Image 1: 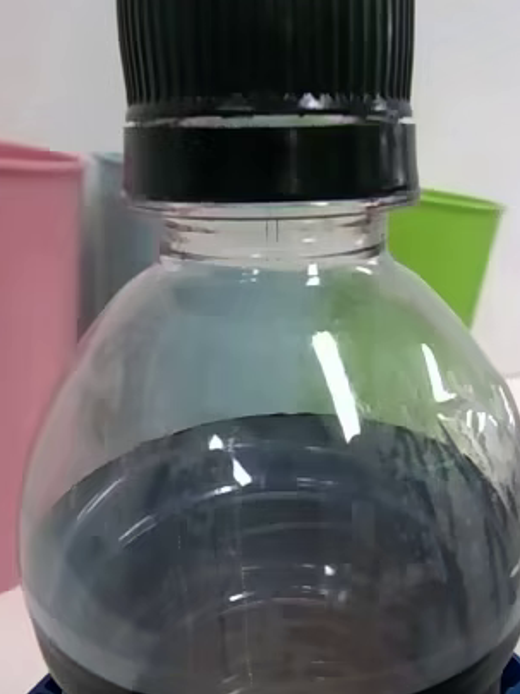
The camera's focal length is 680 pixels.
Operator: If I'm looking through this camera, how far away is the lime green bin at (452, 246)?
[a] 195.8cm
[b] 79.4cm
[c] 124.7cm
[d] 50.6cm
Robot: d
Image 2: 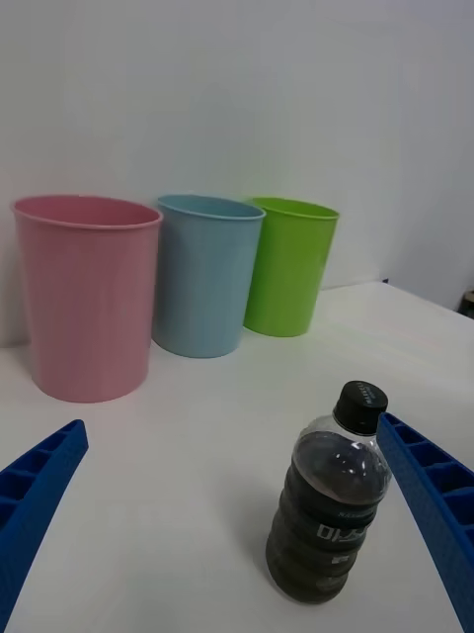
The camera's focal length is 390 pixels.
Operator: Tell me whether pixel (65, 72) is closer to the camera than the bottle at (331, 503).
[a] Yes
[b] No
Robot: b
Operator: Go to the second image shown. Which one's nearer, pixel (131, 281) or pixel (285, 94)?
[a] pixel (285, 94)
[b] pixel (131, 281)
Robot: b
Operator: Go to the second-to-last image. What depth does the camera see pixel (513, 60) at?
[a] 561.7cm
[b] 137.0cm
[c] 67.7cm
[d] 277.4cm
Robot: c
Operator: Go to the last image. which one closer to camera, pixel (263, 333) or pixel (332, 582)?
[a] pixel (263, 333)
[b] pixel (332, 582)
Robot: b
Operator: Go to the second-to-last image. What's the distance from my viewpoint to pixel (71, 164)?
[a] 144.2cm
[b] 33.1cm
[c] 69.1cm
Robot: b
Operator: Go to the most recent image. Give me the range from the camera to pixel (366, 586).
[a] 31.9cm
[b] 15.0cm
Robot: a
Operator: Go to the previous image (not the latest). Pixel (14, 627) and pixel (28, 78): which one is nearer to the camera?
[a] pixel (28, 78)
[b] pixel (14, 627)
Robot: b
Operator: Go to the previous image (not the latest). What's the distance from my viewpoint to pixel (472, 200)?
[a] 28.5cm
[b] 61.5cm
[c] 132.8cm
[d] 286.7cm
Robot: b
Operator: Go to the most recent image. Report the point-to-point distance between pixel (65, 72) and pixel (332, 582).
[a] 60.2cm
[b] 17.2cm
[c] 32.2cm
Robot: a
